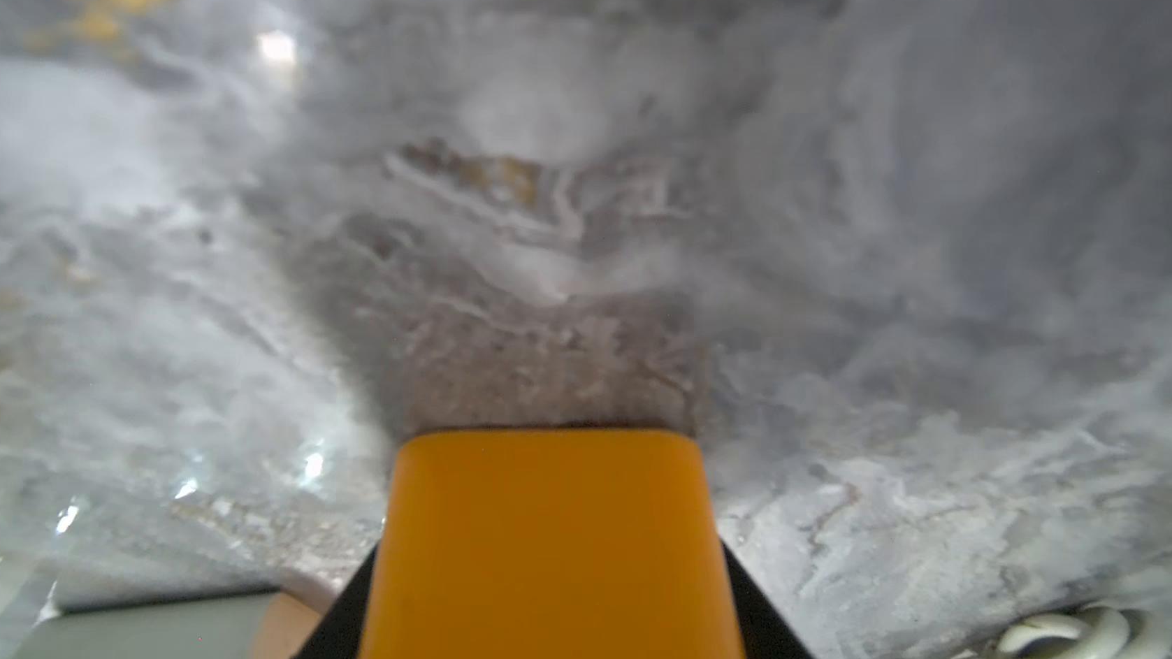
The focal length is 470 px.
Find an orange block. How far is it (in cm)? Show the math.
Location: (553, 598)
Opposite edges: (373, 578), (726, 576)
Size in the image = sqrt((726 - 373)^2 + (578 - 576)^2) = 353 px
Real size: about 4.8 cm
Depth = focal length * real size / size in the image = 470 * 4.8 / 353 = 6.4 cm
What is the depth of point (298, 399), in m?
0.06
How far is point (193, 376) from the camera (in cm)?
6.0
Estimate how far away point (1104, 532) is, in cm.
13.0
